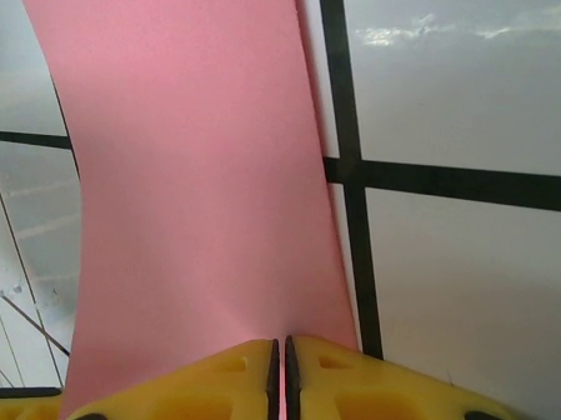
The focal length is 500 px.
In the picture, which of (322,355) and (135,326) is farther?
(135,326)

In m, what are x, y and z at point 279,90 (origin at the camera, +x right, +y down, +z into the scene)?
(0.000, -0.018, 0.074)

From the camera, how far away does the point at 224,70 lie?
8.2 cm

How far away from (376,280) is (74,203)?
11.4cm

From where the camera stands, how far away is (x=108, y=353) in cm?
15.4

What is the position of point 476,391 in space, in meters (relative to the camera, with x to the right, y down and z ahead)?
(0.027, 0.025, 0.069)

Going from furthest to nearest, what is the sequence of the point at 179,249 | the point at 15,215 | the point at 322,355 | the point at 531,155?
the point at 15,215
the point at 179,249
the point at 322,355
the point at 531,155

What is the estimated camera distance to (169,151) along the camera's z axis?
0.102 metres

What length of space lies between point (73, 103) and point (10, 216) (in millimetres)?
116

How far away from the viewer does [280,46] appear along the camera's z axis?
2.80 inches

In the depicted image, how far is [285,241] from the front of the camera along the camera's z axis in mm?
86

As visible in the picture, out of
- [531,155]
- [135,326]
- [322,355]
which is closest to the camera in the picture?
[531,155]

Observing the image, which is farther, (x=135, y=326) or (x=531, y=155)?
(x=135, y=326)

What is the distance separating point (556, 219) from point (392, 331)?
32 mm

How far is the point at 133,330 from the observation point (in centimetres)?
14.5

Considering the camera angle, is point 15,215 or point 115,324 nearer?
point 115,324

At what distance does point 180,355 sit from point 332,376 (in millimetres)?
68

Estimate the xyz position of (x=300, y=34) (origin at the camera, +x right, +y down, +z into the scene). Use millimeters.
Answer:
(3, -25, 68)

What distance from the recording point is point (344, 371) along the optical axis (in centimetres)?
7.6

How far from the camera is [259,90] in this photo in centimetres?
7.7

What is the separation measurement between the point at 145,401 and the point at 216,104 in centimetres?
4.9

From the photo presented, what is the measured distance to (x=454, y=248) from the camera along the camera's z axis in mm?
63
